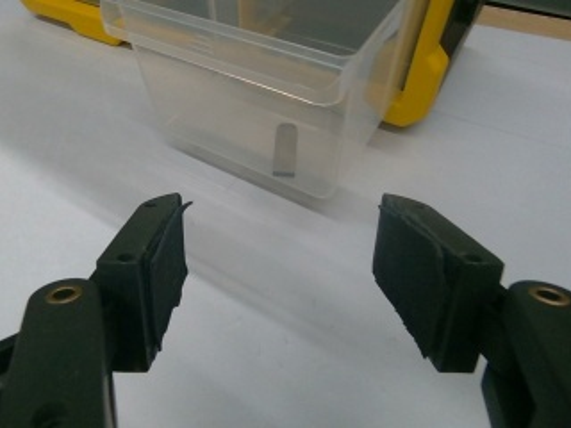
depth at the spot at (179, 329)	174 mm
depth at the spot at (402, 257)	94 mm
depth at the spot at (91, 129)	261 mm
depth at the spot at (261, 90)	164 mm
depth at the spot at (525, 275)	202 mm
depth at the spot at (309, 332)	177 mm
